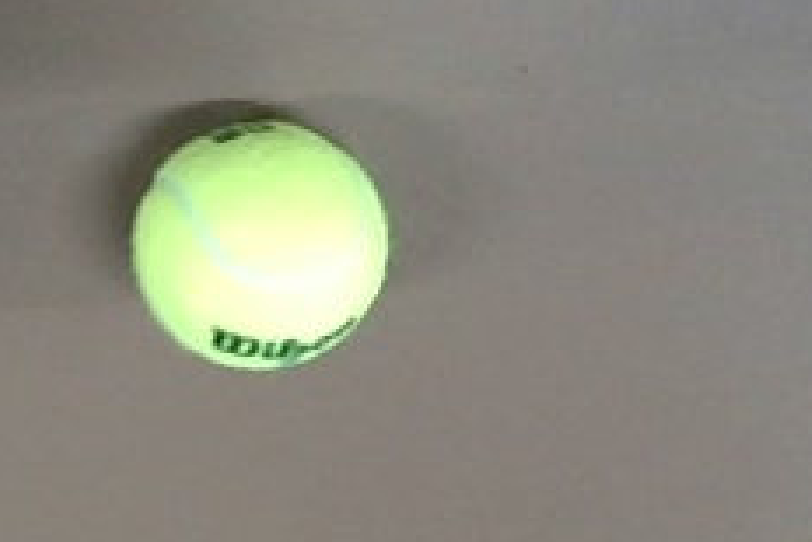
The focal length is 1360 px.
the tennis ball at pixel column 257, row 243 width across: 6.7 centimetres
